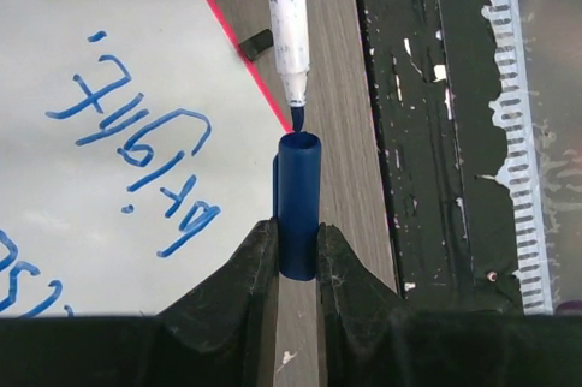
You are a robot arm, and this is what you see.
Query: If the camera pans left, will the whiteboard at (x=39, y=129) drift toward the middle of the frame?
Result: yes
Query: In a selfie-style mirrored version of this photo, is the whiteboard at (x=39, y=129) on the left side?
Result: no
